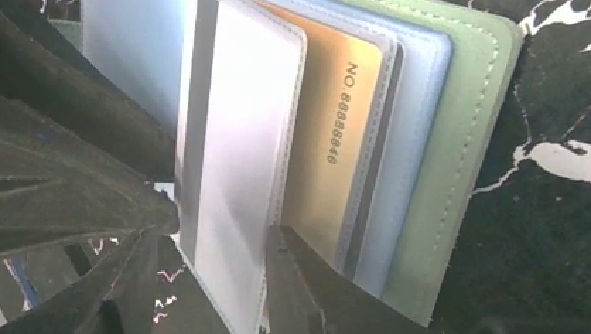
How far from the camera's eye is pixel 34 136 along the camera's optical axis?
0.493ft

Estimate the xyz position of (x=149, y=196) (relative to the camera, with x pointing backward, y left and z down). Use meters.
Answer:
(-0.171, 0.042, 0.008)

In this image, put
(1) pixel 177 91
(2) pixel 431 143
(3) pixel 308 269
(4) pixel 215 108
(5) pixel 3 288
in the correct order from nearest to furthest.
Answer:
(3) pixel 308 269 → (2) pixel 431 143 → (4) pixel 215 108 → (1) pixel 177 91 → (5) pixel 3 288

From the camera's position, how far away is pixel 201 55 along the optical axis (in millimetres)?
161

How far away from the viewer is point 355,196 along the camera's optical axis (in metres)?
0.146

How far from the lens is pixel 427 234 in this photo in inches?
5.80

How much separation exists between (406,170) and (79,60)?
0.104 m

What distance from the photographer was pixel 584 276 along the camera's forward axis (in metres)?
0.126

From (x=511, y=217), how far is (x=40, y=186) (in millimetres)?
118

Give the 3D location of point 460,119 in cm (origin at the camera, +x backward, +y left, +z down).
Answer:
(-13.4, -3.4, -1.0)

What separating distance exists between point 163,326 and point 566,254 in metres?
0.164

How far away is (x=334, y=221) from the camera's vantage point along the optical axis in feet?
0.494

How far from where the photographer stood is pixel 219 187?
167mm

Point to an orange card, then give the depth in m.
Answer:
(332,153), 0.146 m

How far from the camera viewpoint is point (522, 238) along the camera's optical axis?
133 millimetres

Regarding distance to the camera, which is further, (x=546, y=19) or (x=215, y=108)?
(x=215, y=108)

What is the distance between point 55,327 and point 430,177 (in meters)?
0.089

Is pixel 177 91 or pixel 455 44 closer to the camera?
pixel 455 44
